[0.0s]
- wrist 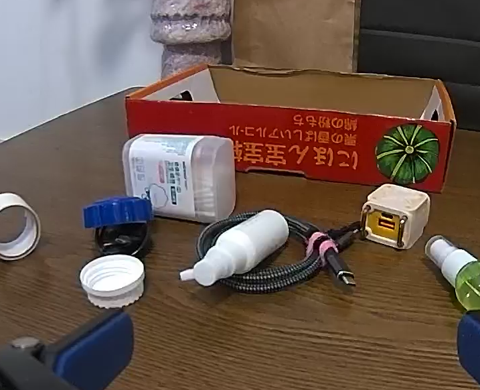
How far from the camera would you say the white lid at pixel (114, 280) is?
30.2 cm
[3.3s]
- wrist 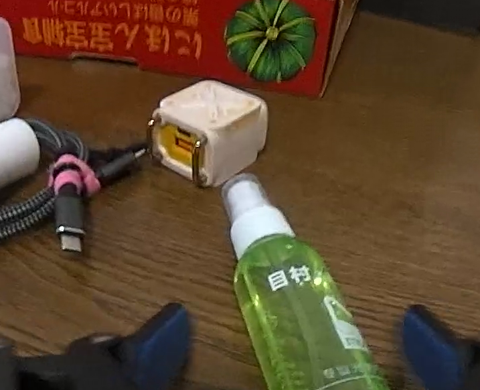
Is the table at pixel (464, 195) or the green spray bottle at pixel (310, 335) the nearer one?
The green spray bottle
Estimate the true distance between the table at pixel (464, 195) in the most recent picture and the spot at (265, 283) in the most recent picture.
14.7 cm
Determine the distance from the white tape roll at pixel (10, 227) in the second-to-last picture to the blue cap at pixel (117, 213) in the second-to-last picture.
12.2 cm
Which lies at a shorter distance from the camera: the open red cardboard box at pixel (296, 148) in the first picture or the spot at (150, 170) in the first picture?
The spot at (150, 170) in the first picture
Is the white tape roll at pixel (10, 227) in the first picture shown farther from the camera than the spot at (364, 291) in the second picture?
Yes
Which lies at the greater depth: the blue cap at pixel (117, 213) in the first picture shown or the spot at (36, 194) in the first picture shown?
The spot at (36, 194) in the first picture shown
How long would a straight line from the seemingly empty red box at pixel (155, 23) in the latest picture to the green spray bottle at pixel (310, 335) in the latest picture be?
25.6 cm
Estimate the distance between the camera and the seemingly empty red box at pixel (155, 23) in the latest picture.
32.3 cm
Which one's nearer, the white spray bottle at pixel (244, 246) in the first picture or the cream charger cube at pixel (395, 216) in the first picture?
The white spray bottle
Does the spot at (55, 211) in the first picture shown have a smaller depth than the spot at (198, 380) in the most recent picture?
No
